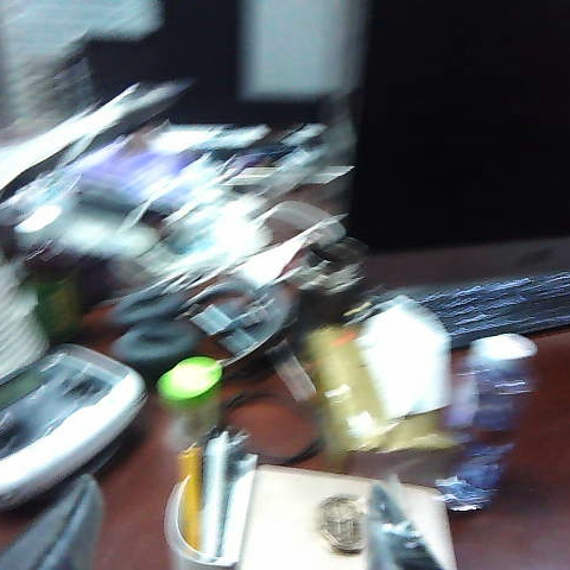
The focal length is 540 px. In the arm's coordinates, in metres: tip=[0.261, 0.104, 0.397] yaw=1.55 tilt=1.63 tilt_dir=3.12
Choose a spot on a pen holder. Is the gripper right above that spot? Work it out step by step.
Pen holder: pixel (204, 512)
Spot straight below the gripper: below the picture
Error right in the picture ≈ -0.038 m
Error up in the picture ≈ 0.203 m
Picture right, in the arm's axes = (cos(yaw), sin(yaw)) = (cos(1.55), sin(1.55)) = (0.021, 1.000)
Picture up, in the arm's axes = (-sin(yaw), cos(yaw)) = (-1.000, 0.021)
Move = error right × picture right + error up × picture up = -0.038 × (0.021, 1.000) + 0.203 × (-1.000, 0.021) = (-0.204, -0.034) m
Target = tip + move = (0.261, 0.104) + (-0.204, -0.034) = (0.057, 0.070) m
Length of the move = √((-0.204)² + (-0.034)²) = 0.207 m
Lined up (within 0.02 m)? 0.207 ≥ 0.02, so no
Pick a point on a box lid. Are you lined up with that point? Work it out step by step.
Box lid: pixel (297, 517)
Spot straight below the gripper: below the picture
Error right in the picture ≈ 0.031 m
Error up in the picture ≈ 0.211 m
Picture right, in the arm's axes = (cos(yaw), sin(yaw)) = (cos(1.55), sin(1.55)) = (0.021, 1.000)
Picture up, in the arm's axes = (-sin(yaw), cos(yaw)) = (-1.000, 0.021)
Move = error right × picture right + error up × picture up = 0.031 × (0.021, 1.000) + 0.211 × (-1.000, 0.021) = (-0.210, 0.035) m
Target = tip + move = (0.261, 0.104) + (-0.210, 0.035) = (0.051, 0.139) m
Length of the move = √((-0.210)² + 0.035²) = 0.213 m
Lined up (within 0.02 m)? 0.213 ≥ 0.02, so no
